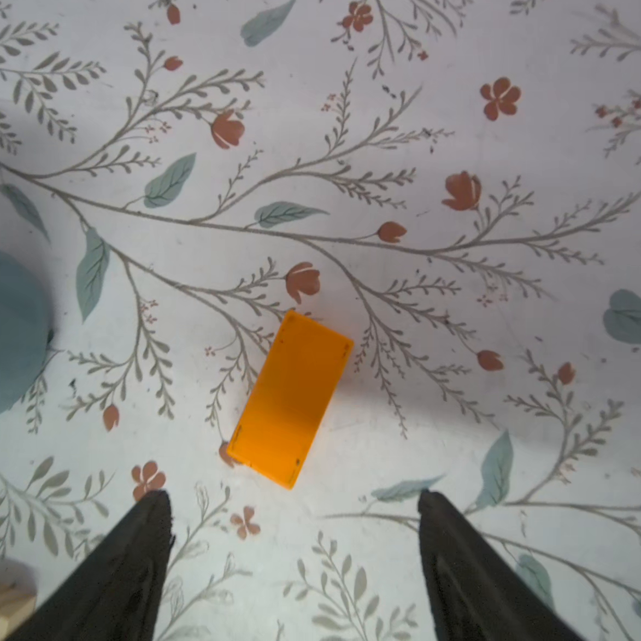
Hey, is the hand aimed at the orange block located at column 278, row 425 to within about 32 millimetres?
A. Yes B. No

A

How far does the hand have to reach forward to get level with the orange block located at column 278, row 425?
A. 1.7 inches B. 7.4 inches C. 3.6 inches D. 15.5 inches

A

